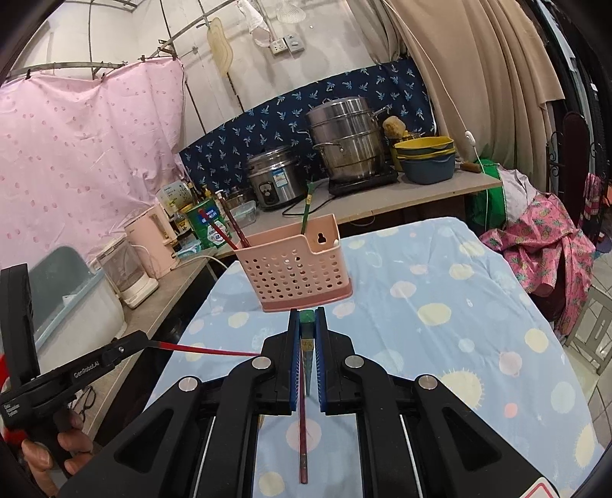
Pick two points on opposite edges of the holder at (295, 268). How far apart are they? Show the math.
Real size ≈ 18.0 cm
Edges: (249, 280), (342, 254)
Size in pixels = √((342 − 249)² + (280 − 254)²) = 97 px
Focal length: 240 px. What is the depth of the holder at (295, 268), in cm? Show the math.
Depth = focal length × real size / size in pixels = 240 × 18.0 / 97 = 44.5 cm
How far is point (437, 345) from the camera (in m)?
0.274
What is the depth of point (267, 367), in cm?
7.3
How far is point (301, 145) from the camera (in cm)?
115.9
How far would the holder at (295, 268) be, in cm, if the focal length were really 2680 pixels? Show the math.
Depth = focal length × real size / size in pixels = 2680 × 18.0 / 97 = 497.3 cm
